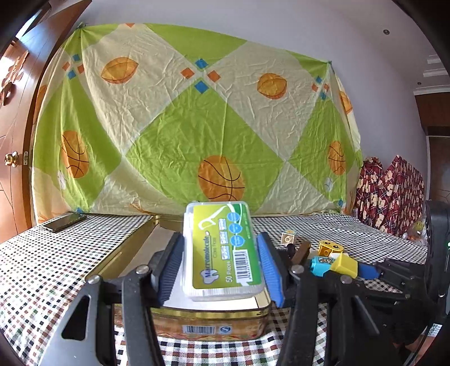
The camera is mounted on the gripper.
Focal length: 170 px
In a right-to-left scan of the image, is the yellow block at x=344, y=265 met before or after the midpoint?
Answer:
before
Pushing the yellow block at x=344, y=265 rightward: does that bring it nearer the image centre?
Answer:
no
